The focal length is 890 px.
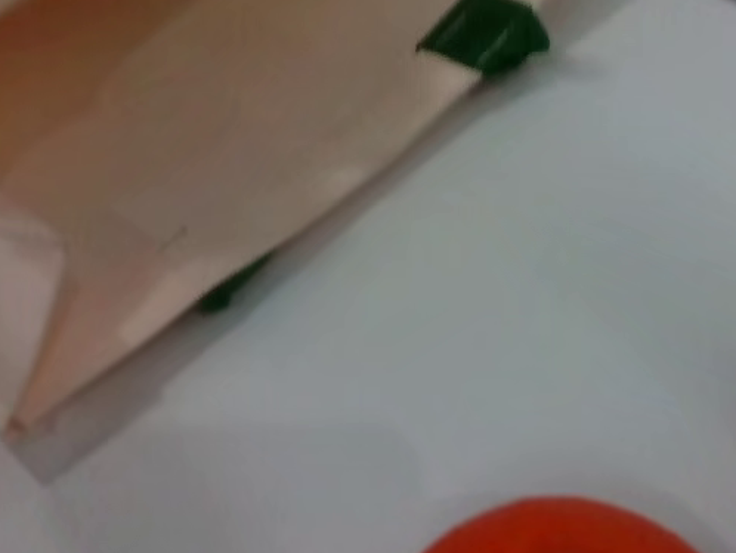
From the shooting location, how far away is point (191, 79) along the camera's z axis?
0.370m

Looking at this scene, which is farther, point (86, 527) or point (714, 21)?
point (714, 21)

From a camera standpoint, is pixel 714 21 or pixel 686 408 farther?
pixel 714 21

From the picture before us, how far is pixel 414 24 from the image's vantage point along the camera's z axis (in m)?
0.373

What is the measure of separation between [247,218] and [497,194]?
9.3cm

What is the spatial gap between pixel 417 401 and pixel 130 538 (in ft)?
0.309

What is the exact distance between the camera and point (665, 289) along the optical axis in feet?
0.985

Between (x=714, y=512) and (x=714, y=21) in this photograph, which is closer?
(x=714, y=512)

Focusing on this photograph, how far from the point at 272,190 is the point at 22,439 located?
0.397ft

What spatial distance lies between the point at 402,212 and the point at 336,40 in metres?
0.087

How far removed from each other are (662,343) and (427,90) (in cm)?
14.0

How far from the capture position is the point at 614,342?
0.290 m

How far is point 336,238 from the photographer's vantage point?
0.330 meters

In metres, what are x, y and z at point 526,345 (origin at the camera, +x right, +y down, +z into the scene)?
(0.052, 0.023, 0.292)

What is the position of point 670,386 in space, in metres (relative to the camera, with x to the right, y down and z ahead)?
(0.094, 0.034, 0.277)

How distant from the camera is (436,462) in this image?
10.63 inches

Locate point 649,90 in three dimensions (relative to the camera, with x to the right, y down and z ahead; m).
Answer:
(0.115, -0.076, 0.363)

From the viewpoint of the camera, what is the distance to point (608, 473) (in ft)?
0.859

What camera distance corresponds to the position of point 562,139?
0.350m

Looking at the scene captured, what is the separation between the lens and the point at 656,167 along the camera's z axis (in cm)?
33.5

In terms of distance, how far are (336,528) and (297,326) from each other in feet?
0.245
